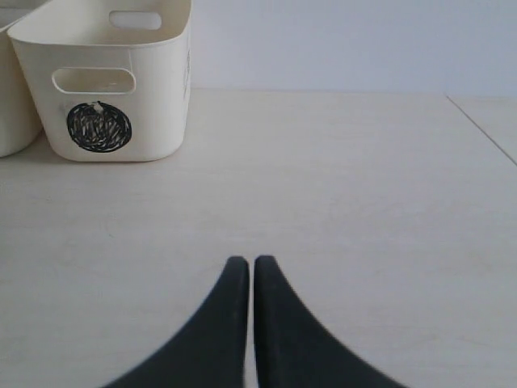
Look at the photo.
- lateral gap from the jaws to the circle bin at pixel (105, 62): 14.4 cm to the left
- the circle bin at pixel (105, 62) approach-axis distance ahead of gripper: 30.7 cm
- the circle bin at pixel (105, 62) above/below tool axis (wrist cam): 4.0 cm up
